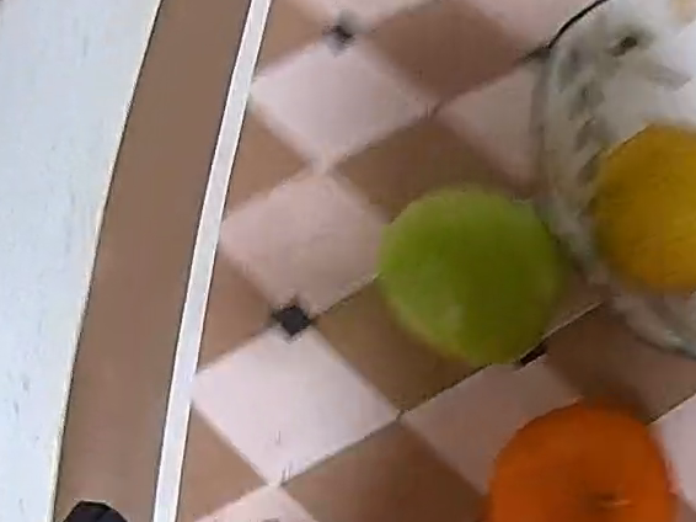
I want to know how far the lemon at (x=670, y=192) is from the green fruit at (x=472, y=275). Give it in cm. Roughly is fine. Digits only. 7
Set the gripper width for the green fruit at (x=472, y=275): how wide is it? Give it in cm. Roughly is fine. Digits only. 6
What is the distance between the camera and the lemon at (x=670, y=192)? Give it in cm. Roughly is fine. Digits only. 23
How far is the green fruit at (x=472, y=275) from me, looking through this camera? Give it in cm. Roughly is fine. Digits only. 23
